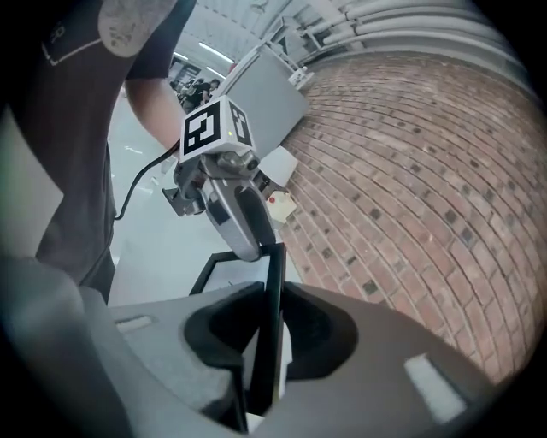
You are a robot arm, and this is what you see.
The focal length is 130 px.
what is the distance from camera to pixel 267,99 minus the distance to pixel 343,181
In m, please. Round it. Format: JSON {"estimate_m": 0.11}
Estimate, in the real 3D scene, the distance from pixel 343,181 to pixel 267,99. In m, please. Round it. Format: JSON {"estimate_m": 0.68}
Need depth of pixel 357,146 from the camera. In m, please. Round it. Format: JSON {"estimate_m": 0.50}
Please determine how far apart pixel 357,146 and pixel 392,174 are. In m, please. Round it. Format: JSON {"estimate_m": 0.22}
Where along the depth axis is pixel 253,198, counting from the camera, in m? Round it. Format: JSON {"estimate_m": 0.19}
